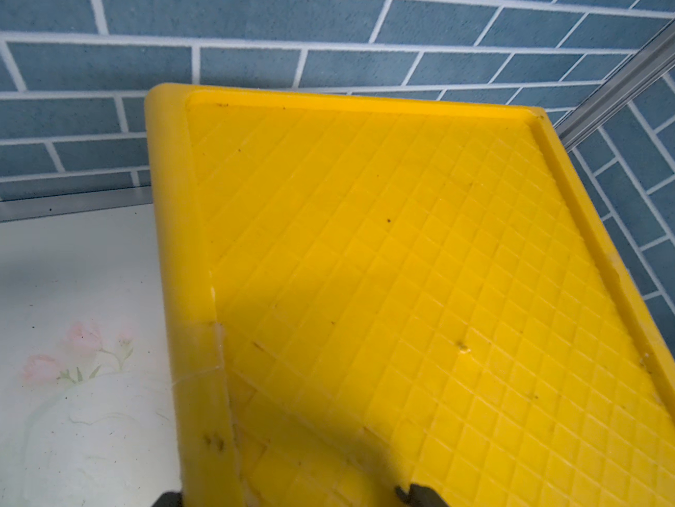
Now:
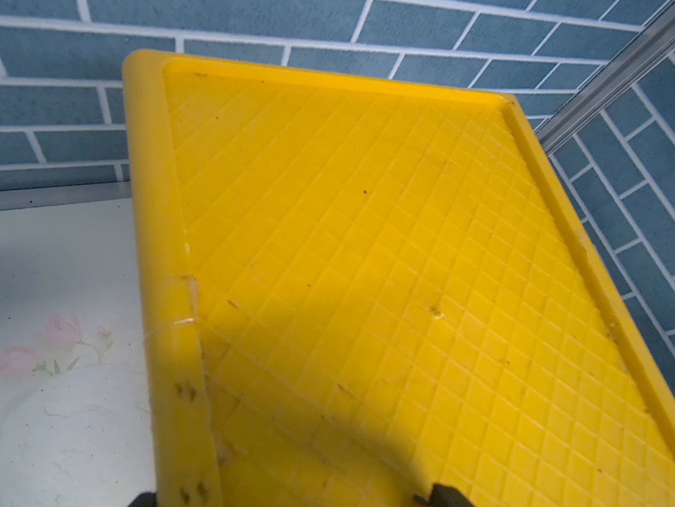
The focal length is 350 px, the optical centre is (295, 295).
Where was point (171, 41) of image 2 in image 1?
[187, 50]
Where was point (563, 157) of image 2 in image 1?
[586, 150]
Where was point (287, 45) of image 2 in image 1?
[303, 48]
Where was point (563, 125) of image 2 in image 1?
[588, 117]
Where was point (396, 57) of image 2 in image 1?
[415, 56]
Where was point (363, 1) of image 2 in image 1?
[382, 1]
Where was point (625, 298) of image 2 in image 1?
[651, 299]
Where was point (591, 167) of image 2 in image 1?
[617, 160]
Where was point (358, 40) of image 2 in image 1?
[377, 40]
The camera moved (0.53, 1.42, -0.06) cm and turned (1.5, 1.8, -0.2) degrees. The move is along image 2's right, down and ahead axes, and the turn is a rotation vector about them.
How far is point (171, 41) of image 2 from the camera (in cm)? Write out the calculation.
Same point in image 1: (187, 50)
Lens distortion: small, but non-square pixels can throw off triangulation
Depth by eye ≈ 26.7 cm
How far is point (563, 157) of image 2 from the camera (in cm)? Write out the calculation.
Same point in image 1: (586, 150)
Lens distortion: small, but non-square pixels can throw off triangulation
Depth by eye ≈ 58.0 cm
